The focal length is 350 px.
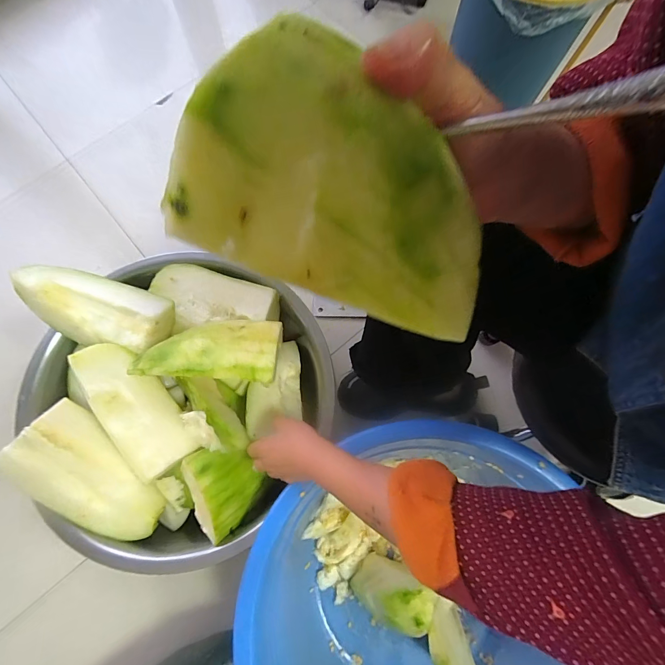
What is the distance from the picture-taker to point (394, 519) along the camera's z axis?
26.7 cm

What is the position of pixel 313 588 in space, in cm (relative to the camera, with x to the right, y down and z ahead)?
(-3.6, 43.7, 57.6)

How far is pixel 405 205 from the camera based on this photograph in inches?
5.36

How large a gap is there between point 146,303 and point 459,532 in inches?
20.85

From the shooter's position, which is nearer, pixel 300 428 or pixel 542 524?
pixel 542 524

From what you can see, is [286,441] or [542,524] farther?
[286,441]

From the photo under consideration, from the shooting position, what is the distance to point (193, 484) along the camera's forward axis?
47.4 cm

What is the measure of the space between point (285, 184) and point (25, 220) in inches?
41.04

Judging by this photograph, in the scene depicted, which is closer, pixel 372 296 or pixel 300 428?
pixel 372 296

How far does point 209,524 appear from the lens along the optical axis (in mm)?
461

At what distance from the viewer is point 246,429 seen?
48.8cm

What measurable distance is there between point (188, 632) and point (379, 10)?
1459 millimetres

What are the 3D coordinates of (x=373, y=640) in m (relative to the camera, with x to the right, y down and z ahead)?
(0.065, 0.511, 0.561)

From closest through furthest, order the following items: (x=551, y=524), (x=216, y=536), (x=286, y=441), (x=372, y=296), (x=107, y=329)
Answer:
1. (x=372, y=296)
2. (x=551, y=524)
3. (x=286, y=441)
4. (x=216, y=536)
5. (x=107, y=329)

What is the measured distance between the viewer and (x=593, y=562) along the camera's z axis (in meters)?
0.192

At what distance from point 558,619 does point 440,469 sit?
12.4 cm

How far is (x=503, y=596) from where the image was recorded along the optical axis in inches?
8.62

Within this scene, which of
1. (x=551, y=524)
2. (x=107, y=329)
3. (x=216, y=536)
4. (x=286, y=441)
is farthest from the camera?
(x=107, y=329)

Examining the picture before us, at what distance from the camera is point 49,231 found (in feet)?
2.862

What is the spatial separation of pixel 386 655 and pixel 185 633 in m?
0.328

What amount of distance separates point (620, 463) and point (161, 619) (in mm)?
690

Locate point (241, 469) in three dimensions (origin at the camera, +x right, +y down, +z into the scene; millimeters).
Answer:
(-139, 205, 506)

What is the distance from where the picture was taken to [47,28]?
44.64 inches
